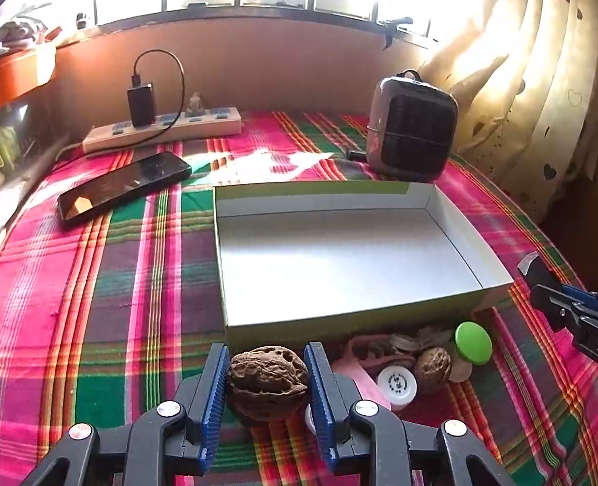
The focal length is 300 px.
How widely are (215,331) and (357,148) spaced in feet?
1.204

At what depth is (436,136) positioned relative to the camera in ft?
1.114

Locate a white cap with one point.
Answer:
(396, 382)

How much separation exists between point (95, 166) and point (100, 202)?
135 millimetres

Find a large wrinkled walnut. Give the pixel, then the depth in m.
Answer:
(268, 381), 0.094 m

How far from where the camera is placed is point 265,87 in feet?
1.766

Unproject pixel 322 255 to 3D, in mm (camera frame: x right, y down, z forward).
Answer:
(20, 11, 250)

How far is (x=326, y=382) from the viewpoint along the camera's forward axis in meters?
0.088

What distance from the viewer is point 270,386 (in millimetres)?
94

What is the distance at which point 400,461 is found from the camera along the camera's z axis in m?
0.054

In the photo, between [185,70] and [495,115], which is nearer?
[185,70]

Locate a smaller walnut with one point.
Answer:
[433,366]

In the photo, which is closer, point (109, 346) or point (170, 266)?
point (109, 346)

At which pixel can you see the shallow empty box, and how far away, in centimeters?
(358,319), 17.4 centimeters

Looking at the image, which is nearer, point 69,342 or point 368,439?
point 368,439

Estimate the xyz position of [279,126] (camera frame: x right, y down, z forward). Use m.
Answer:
(-0.030, -0.200, 0.484)

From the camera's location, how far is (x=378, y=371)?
0.163m

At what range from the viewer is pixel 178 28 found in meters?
0.420

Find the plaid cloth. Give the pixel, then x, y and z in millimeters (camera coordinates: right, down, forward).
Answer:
(110,315), at (-136, 50, 181)

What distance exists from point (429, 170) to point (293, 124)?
24.9 centimetres

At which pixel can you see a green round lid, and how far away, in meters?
[473, 344], 0.169 meters

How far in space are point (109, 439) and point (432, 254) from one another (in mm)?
287

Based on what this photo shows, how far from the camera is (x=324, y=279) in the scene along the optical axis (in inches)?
9.12
